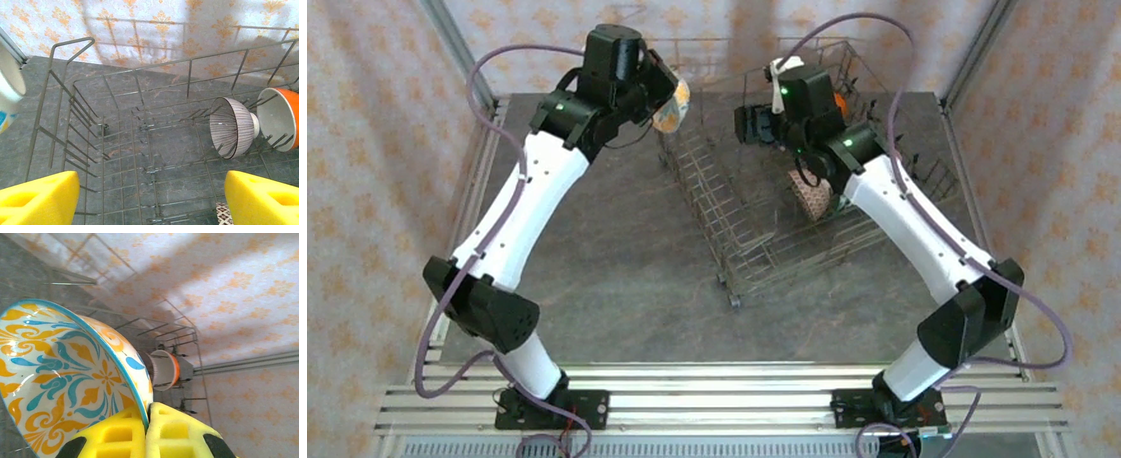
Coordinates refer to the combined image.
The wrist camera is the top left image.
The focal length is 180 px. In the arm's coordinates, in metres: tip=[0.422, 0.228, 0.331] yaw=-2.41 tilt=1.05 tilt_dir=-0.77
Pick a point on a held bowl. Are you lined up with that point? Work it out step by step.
Held bowl: pixel (9, 89)
Going straight down, the gripper lands at: (172, 219)
Gap right in the picture ≈ -0.115 m
Gap up in the picture ≈ 0.072 m
Picture right, in the arm's axes = (cos(yaw), sin(yaw)) = (cos(-2.41), sin(-2.41)) = (-0.744, -0.668)
Picture up, in the arm's axes = (-sin(yaw), cos(yaw)) = (0.668, -0.744)
Move = gap right × picture right + gap up × picture up = -0.115 × (-0.744, -0.668) + 0.072 × (0.668, -0.744) = (0.134, 0.023) m
New position = tip + move = (0.422, 0.228) + (0.134, 0.023) = (0.556, 0.251) m
Distance to move = √(0.134² + 0.023²) = 0.136 m
Lined up (within 0.02 m)? 0.136 ≥ 0.02, so no
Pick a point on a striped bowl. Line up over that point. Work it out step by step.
Striped bowl: pixel (231, 126)
Going straight down, the gripper lands at: (172, 219)
Gap right in the picture ≈ 0.134 m
Gap up in the picture ≈ 0.161 m
Picture right, in the arm's axes = (cos(yaw), sin(yaw)) = (cos(-2.41), sin(-2.41)) = (-0.744, -0.668)
Picture up, in the arm's axes = (-sin(yaw), cos(yaw)) = (0.668, -0.744)
Move = gap right × picture right + gap up × picture up = 0.134 × (-0.744, -0.668) + 0.161 × (0.668, -0.744) = (0.008, -0.209) m
New position = tip + move = (0.422, 0.228) + (0.008, -0.209) = (0.430, 0.019) m
Distance to move = √(0.008² + (-0.209)²) = 0.209 m
Lined up to begin with (within 0.02 m)? 0.209 ≥ 0.02, so no
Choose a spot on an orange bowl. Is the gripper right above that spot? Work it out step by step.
Orange bowl: pixel (280, 119)
Going straight down, the gripper lands at: (172, 219)
Gap right in the picture ≈ 0.221 m
Gap up in the picture ≈ 0.158 m
Picture right, in the arm's axes = (cos(yaw), sin(yaw)) = (cos(-2.41), sin(-2.41)) = (-0.744, -0.668)
Picture up, in the arm's axes = (-sin(yaw), cos(yaw)) = (0.668, -0.744)
Move = gap right × picture right + gap up × picture up = 0.221 × (-0.744, -0.668) + 0.158 × (0.668, -0.744) = (-0.059, -0.265) m
New position = tip + move = (0.422, 0.228) + (-0.059, -0.265) = (0.363, -0.037) m
Distance to move = √((-0.059)² + (-0.265)²) = 0.271 m
Lined up (within 0.02 m)? 0.271 ≥ 0.02, so no
